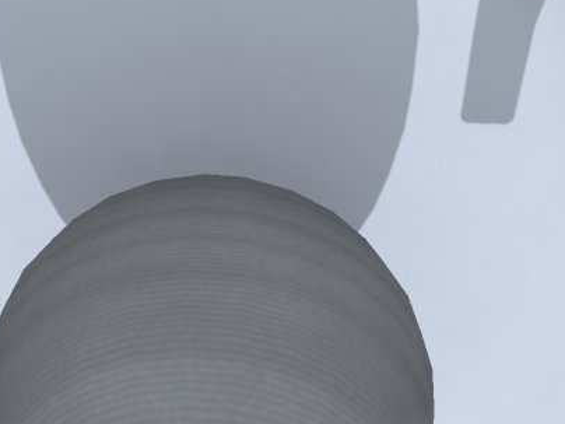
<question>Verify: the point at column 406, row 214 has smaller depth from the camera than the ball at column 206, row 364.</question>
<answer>nope</answer>
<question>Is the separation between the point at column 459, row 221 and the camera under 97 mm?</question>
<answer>nope</answer>
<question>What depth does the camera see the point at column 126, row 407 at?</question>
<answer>Around 8.2 cm.</answer>
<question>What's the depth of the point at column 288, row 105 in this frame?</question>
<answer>Its depth is about 12.6 cm.</answer>
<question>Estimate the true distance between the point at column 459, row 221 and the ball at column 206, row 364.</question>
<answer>They're about 7.2 cm apart.</answer>
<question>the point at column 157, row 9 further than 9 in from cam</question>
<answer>nope</answer>
